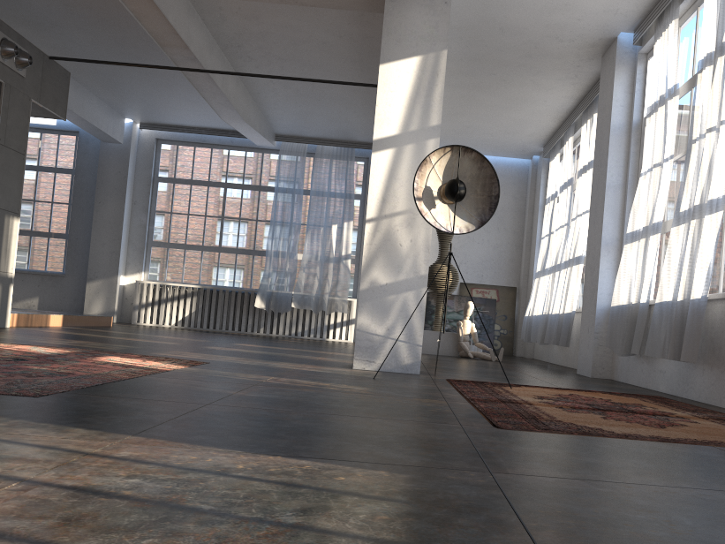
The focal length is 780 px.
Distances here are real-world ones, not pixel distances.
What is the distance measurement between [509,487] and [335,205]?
13.8m

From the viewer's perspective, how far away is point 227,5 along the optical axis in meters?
9.42

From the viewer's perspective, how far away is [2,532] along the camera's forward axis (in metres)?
1.37

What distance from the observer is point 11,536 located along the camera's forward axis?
1352 millimetres

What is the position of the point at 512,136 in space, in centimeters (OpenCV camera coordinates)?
(270, -244, 1400)

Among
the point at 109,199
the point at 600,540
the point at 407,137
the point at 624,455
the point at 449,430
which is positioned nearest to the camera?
the point at 600,540

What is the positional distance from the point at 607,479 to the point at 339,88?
417 inches

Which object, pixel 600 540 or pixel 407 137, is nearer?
pixel 600 540

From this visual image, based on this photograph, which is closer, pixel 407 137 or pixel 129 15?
pixel 407 137

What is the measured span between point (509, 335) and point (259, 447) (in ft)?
44.0

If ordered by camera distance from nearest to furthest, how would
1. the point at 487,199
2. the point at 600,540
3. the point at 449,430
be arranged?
the point at 600,540 → the point at 449,430 → the point at 487,199

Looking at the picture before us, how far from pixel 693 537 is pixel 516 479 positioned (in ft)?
1.98

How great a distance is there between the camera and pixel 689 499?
2.07 m

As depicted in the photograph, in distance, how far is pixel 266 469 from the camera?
81.9 inches

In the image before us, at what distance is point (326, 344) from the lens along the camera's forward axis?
12674 millimetres

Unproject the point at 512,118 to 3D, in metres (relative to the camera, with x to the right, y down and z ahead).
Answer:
(2.48, -2.53, 12.87)

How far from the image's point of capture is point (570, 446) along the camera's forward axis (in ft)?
9.67

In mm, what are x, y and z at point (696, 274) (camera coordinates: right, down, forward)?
(2614, 15, 5960)

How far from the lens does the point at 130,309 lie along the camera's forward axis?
16.0 meters

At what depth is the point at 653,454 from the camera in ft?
9.51

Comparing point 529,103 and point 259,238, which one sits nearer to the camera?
point 529,103

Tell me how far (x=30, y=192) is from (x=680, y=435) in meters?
15.2

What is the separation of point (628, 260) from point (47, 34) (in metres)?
8.32
